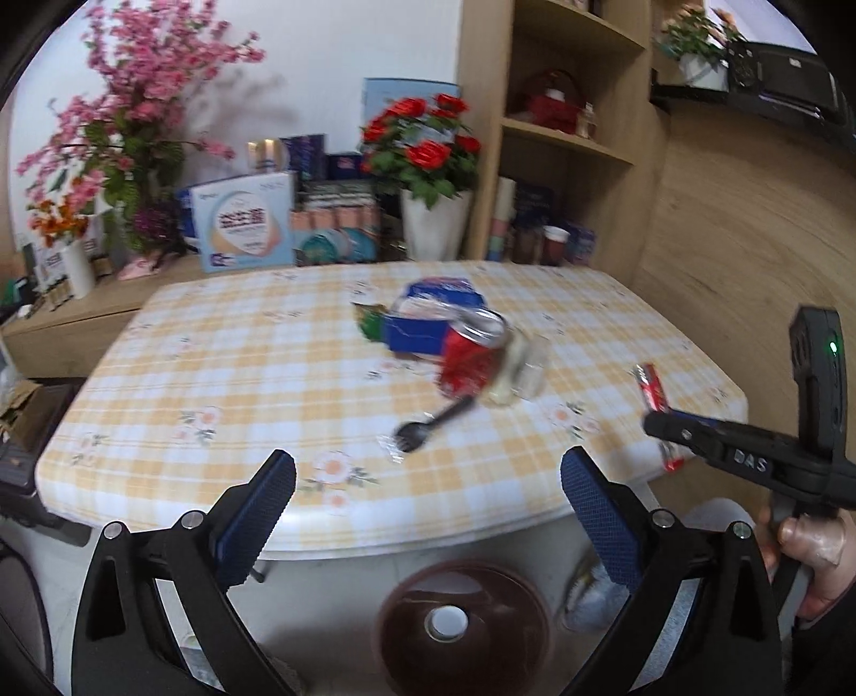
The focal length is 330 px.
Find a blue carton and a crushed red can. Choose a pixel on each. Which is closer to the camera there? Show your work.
Blue carton: at (405, 334), depth ≈ 40.6 cm
Crushed red can: at (474, 341), depth ≈ 31.8 cm
Depths: 31.8 < 40.6
Closer: crushed red can
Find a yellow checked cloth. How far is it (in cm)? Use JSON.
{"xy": [227, 370], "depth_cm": 39.0}
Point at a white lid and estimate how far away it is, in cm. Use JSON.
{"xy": [447, 622], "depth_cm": 49.3}
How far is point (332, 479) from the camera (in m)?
0.286
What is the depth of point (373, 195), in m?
0.773
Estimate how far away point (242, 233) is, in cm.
69.2
